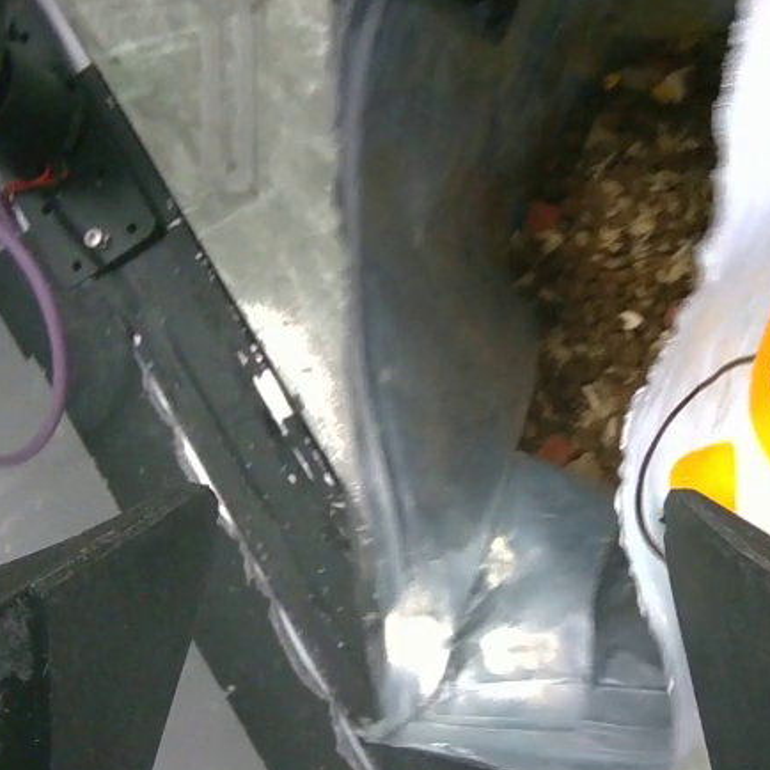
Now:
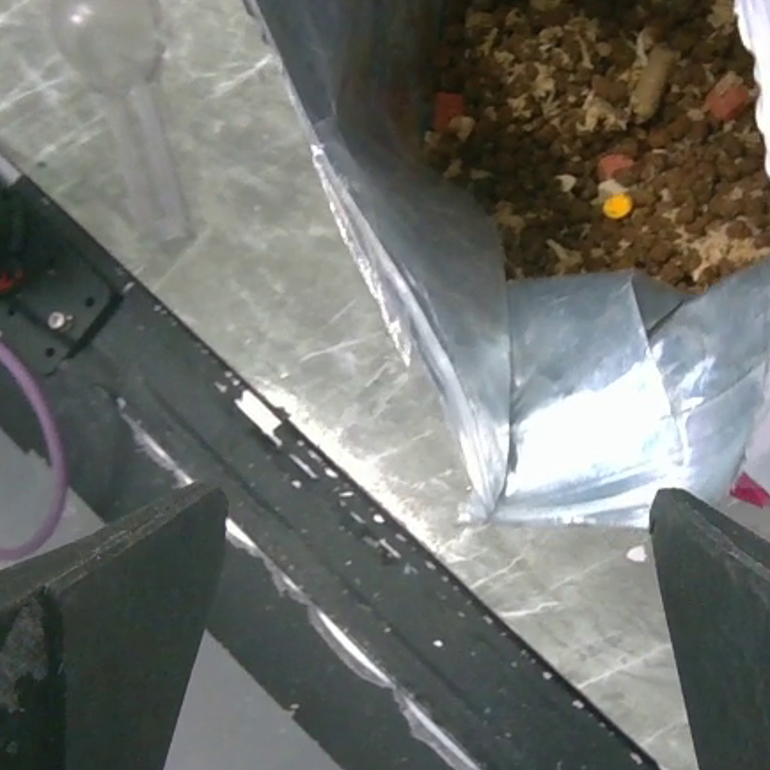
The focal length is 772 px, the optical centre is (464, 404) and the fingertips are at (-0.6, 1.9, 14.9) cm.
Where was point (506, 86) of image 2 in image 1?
[604, 217]
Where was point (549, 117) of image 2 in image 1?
[634, 259]
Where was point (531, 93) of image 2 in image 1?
[626, 229]
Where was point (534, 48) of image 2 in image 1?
[645, 187]
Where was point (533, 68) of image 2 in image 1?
[636, 208]
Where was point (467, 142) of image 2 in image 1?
[548, 258]
